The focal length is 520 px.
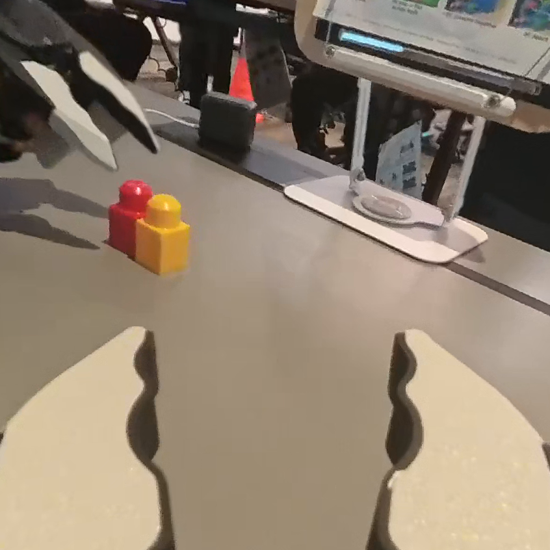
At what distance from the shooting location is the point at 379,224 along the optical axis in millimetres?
636

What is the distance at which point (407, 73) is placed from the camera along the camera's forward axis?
0.57 m

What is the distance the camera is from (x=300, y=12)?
2.147 feet

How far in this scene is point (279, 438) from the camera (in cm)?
29.9

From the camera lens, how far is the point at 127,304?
1.309 feet

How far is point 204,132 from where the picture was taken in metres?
0.81

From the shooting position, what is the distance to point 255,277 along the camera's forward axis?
0.47 metres

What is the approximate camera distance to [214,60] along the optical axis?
281.4 cm

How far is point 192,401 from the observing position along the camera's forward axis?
0.32 meters
